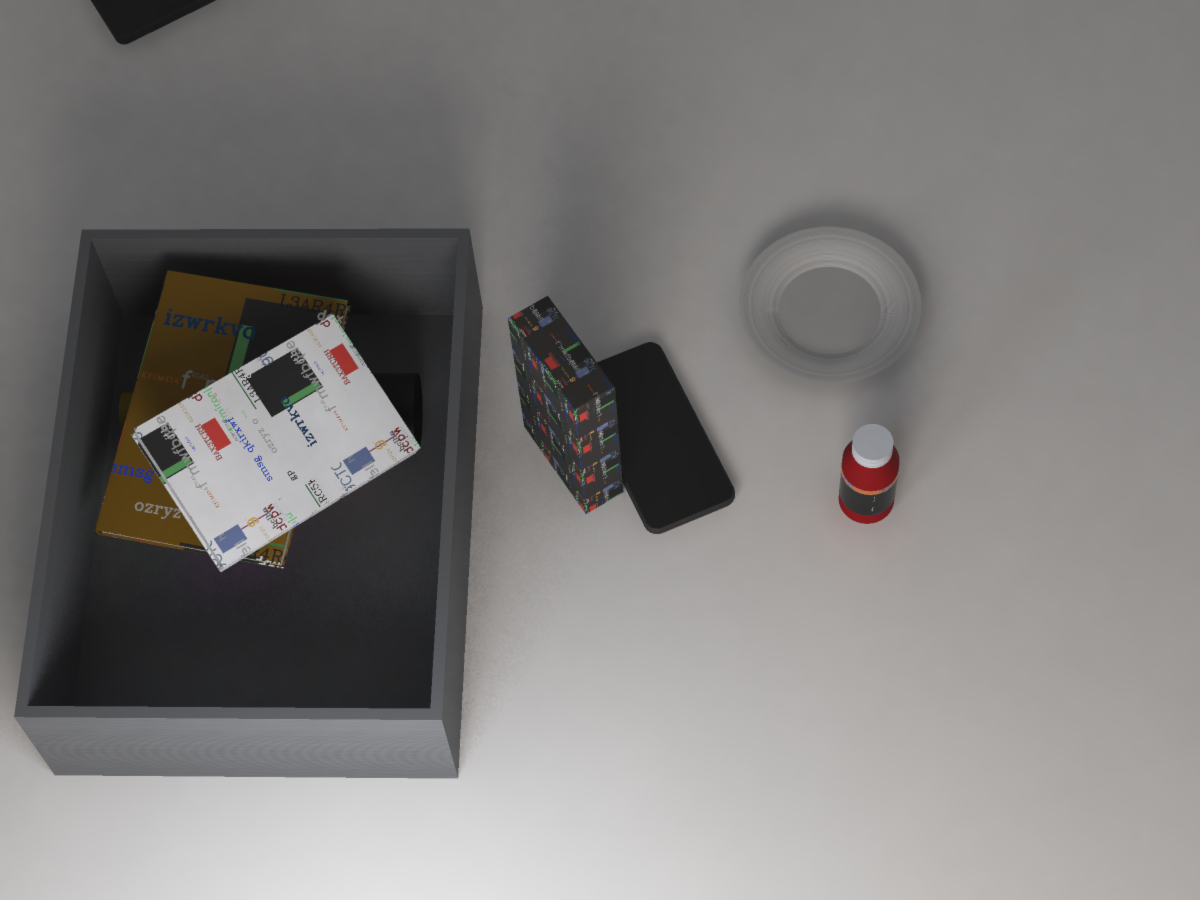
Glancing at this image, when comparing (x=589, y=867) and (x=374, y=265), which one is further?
(x=374, y=265)

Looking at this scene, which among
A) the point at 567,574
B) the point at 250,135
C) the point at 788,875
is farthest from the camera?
the point at 250,135

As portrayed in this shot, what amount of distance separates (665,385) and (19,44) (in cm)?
65.6

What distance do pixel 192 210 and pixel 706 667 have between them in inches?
23.18

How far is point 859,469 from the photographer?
6.073ft

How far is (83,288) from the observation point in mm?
1902

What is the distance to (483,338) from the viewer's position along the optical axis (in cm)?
200.5

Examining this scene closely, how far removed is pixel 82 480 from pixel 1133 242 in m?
0.854

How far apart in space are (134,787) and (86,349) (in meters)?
0.336

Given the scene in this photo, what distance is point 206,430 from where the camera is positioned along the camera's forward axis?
1.826m

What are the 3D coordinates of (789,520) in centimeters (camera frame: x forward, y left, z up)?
(192.0, -14.6, -5.4)

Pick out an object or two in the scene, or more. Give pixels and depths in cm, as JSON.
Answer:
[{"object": "phone", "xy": [663, 443], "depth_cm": 194.6}, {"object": "box", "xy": [567, 404], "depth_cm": 178.6}]

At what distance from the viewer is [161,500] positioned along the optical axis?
186.1 centimetres

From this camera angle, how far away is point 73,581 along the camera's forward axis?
1.871m

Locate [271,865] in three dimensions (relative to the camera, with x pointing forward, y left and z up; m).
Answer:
(1.813, 0.238, -0.301)

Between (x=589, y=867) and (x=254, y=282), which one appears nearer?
(x=589, y=867)

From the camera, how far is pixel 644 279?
6.639ft

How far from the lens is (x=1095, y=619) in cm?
187.2
